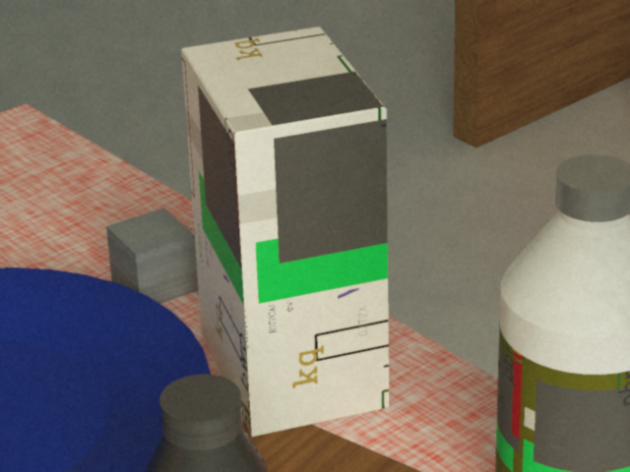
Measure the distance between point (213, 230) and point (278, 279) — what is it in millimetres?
53

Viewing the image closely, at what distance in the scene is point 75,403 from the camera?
0.858 m

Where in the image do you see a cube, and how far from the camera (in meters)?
[154,256], 0.923 meters

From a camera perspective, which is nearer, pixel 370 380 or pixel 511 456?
pixel 511 456

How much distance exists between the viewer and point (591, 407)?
0.705m

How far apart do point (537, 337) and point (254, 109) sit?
164 millimetres

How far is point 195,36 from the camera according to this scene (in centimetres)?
335.9

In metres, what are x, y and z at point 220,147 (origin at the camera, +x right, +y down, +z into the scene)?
(-0.041, -0.038, 0.790)

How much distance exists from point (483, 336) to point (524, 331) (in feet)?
5.855

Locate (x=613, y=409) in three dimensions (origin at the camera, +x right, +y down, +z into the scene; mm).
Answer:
(116, 68, 706)

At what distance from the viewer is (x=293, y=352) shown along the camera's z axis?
821 millimetres

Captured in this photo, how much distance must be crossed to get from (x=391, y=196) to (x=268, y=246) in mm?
2039

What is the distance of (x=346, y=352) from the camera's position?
83.1cm

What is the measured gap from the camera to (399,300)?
100.95 inches

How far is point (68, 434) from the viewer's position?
83.7 cm

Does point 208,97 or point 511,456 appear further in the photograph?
point 208,97

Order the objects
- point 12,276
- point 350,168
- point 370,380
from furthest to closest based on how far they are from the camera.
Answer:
1. point 12,276
2. point 370,380
3. point 350,168

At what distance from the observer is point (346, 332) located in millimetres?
825
